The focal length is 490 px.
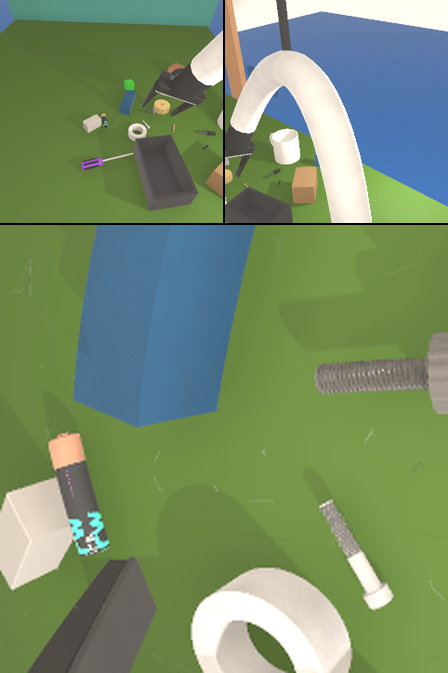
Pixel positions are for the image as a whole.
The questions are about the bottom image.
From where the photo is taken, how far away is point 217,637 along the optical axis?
0.15 metres

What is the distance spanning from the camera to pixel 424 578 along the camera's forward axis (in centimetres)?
12.2

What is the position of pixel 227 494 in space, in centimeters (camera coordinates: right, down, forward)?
(0.1, 1.5, 16.1)

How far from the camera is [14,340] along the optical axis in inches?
9.31

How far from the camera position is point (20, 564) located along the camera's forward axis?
209mm

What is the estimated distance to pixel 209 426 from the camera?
0.16 metres

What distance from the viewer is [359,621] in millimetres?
138

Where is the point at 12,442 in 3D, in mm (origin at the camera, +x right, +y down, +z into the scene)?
(-117, -7, 253)

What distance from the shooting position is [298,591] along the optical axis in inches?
5.57

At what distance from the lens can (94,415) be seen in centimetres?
20.0
